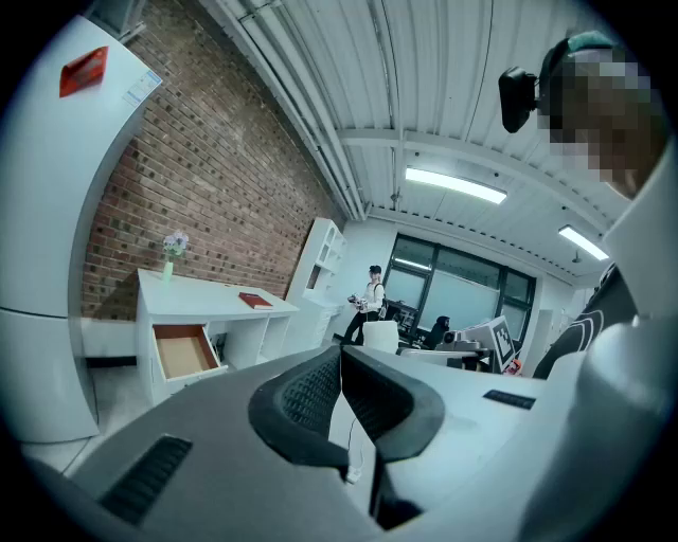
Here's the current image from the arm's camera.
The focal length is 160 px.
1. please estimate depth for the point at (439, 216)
294.4 cm
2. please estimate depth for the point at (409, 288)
340.8 cm
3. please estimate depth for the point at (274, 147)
139.5 cm
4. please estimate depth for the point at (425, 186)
230.8 cm
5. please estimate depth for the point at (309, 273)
230.8 cm
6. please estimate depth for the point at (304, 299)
225.2 cm
